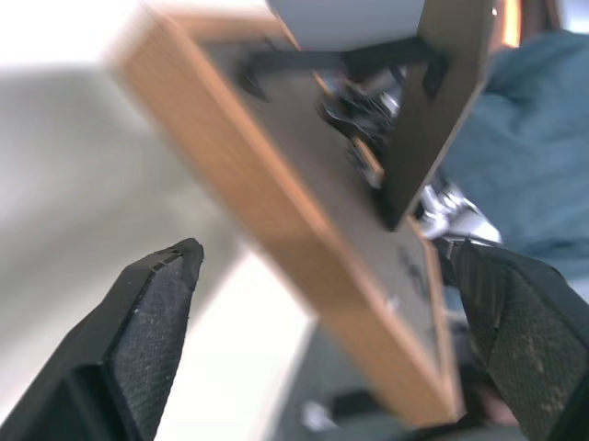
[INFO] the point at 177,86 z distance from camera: 9.5 cm.
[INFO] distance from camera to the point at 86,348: 5.9 cm.
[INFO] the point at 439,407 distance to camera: 13.0 cm.
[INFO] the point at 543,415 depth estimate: 6.6 cm.
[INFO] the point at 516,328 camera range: 7.1 cm.
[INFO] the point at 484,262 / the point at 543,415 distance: 3.2 cm.
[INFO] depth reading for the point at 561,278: 7.0 cm.
